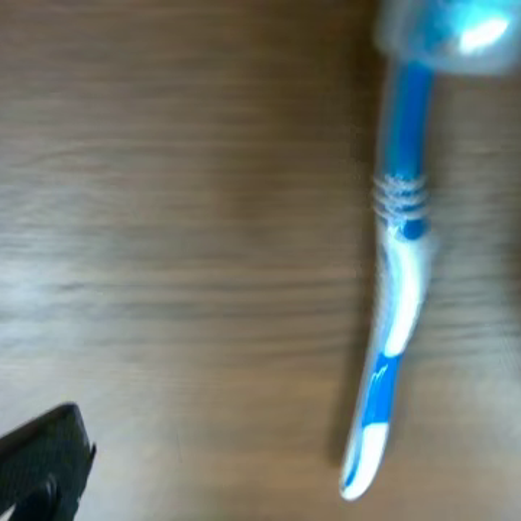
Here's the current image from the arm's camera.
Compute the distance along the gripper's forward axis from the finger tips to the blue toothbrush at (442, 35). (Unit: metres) About 0.013m.
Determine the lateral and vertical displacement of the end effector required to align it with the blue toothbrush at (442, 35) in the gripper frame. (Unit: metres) It's 0.021m to the right and 0.072m up.
